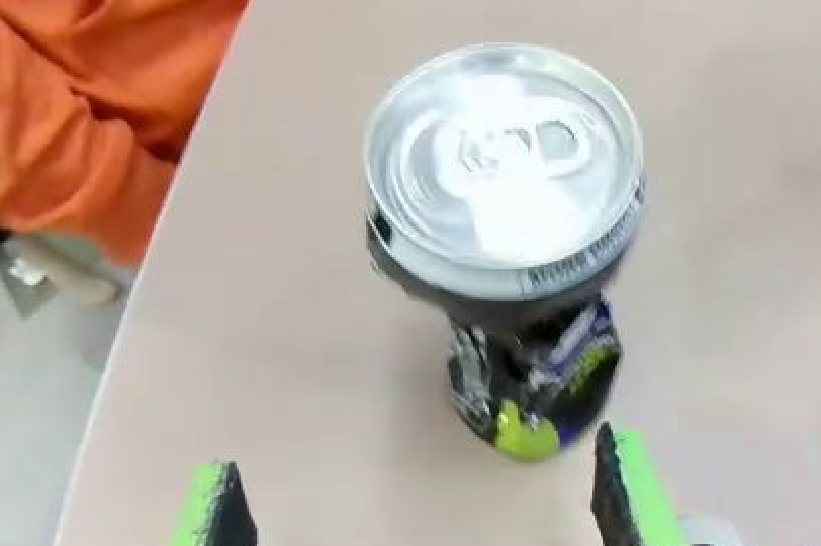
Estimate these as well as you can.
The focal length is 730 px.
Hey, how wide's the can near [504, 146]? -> My estimate is 4.8 cm.
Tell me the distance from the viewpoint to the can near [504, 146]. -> Somewhere near 13.7 cm.
